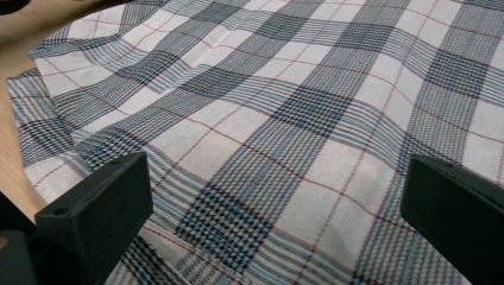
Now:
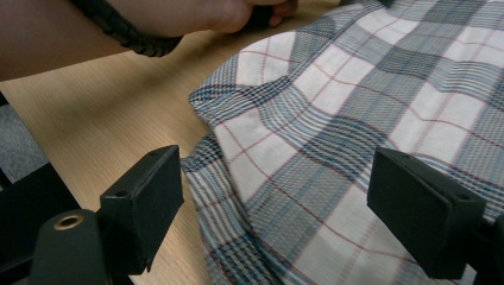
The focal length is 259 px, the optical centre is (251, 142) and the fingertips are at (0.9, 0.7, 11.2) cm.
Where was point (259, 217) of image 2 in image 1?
[65, 106]
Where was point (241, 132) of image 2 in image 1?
[62, 63]
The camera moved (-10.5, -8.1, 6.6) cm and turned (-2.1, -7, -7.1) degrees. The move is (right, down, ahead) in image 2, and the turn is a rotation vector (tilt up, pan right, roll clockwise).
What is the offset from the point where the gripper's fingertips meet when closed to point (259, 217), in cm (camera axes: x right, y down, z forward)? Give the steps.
In image 1: (65, 106)
Lens distortion: small
With the camera's turn undone = (65, 106) rotated by (2.1, 7, 7.1) degrees = (114, 80)
Parallax in x = 114 − 259 = -145 px
Pixels from centre = 114 − 251 = -137 px
Depth = (focal length × move right − pixels from centre × move ahead) / parallax = (259 × (-10.5) − (-137) × 6.6) / (-145) = (-2719.5 − (-904.2)) / (-145) = -1815.3 / (-145) = 12.5 cm
Right of the camera = (x − centre x) × depth / focal length = (259 − 251) × 12.5 / 259 = 0.4 cm
Down from the camera = (y − centre y) × depth / focal length = (217 − 142) × 12.5 / 259 = 3.6 cm
From the fingertips = (right, down, depth) − fingertips = (0.4, 3.6, 12.5) − (0.9, 0.7, 11.2) = (-0.5, 2.9, 1.3) cm
Between the fingers? no
